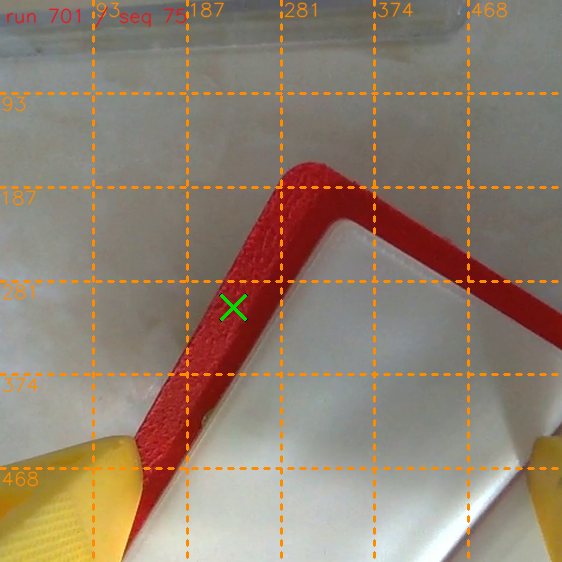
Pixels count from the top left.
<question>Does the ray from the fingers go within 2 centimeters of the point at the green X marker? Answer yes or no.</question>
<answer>no</answer>
